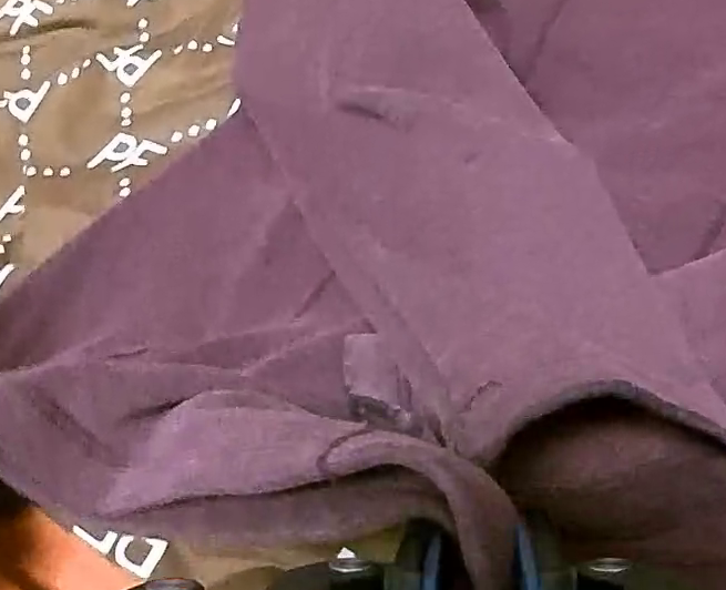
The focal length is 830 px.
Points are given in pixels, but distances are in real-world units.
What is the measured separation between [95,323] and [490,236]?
159 millimetres

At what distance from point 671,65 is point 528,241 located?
12.7 centimetres

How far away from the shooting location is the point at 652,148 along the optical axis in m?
0.310

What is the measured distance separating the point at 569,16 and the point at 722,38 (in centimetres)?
6.8

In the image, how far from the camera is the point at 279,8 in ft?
1.307

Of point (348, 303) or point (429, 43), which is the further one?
point (429, 43)

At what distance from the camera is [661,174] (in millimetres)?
303

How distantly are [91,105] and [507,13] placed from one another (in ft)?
0.741

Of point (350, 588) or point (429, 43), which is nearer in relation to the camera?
point (350, 588)

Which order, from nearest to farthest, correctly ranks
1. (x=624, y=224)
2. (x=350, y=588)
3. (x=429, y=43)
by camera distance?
(x=350, y=588)
(x=624, y=224)
(x=429, y=43)

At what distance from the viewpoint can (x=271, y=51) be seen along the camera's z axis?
1.264 feet

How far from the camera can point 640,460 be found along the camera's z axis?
190 millimetres

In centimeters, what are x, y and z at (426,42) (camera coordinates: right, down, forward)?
(2.5, -10.6, 33.8)

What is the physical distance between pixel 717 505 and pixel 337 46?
258 millimetres

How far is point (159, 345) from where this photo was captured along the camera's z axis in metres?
0.305

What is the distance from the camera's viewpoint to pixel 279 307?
1.002ft

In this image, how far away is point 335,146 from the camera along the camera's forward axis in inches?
12.99

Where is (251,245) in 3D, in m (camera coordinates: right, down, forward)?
(-0.044, -0.019, 0.327)

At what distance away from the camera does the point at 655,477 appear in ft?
0.622

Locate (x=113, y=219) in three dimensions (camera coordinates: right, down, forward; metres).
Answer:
(-0.111, -0.034, 0.355)

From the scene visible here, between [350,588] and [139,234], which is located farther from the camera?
[139,234]

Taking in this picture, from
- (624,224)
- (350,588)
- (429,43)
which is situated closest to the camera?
(350,588)

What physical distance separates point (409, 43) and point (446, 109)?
59 mm
